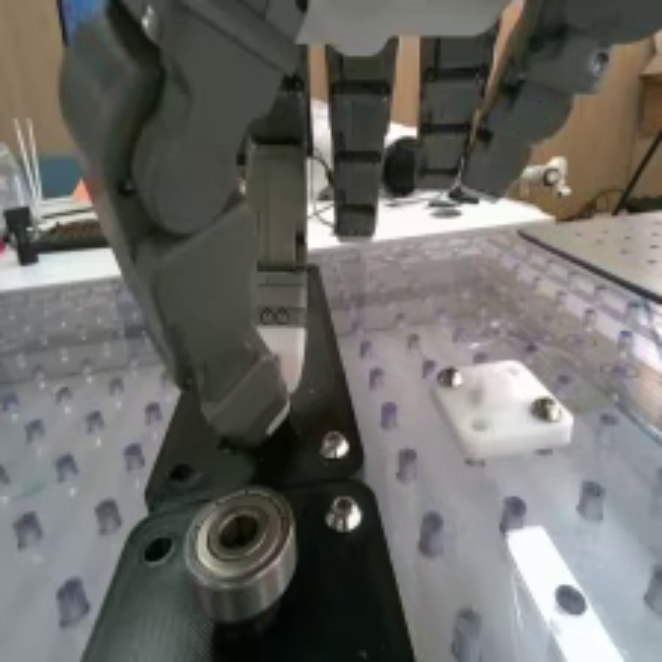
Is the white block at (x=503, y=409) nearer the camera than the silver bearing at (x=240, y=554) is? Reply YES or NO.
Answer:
NO
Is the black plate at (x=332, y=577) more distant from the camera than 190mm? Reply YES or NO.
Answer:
NO
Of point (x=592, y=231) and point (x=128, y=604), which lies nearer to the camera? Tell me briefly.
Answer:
Should be point (x=128, y=604).
